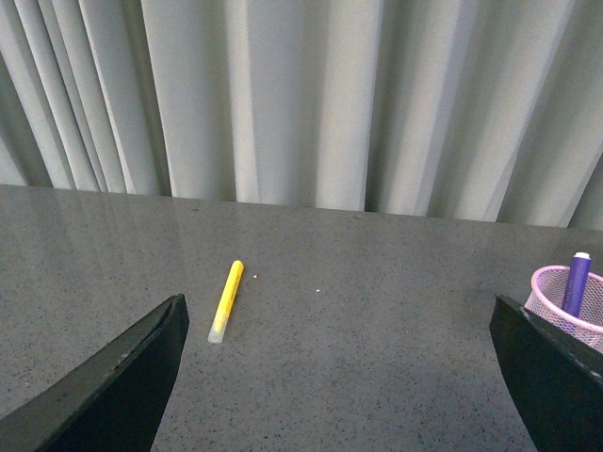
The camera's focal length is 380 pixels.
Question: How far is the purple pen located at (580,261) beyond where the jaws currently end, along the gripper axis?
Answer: 22.9 cm along the approach axis.

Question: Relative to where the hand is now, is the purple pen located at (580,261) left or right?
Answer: Hmm, right.

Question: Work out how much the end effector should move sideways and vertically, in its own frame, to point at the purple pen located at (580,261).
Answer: Shift 27.0 cm right and 14.2 cm down.

